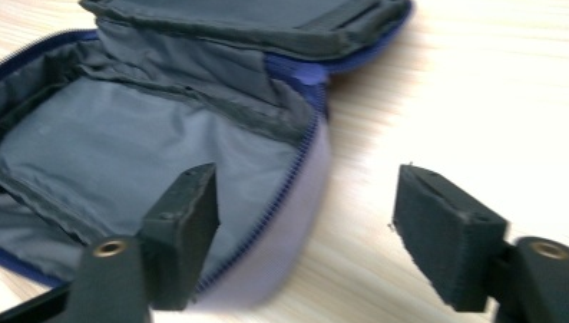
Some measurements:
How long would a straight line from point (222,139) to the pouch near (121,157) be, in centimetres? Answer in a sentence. The distance of point (222,139) from the pouch near (121,157) is about 6.6 centimetres.
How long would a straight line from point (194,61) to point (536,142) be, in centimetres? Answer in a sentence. The distance of point (194,61) from point (536,142) is about 17.2 centimetres.
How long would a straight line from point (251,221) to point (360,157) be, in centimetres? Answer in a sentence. The distance of point (251,221) from point (360,157) is about 6.2 centimetres.
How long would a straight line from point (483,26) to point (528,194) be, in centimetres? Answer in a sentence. The distance of point (483,26) from point (528,194) is about 10.1 centimetres.
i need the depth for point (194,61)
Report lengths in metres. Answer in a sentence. The camera is separated from point (194,61) by 0.174 metres.
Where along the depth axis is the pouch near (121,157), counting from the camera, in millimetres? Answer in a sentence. The pouch near (121,157) has a depth from the camera of 182 millimetres.
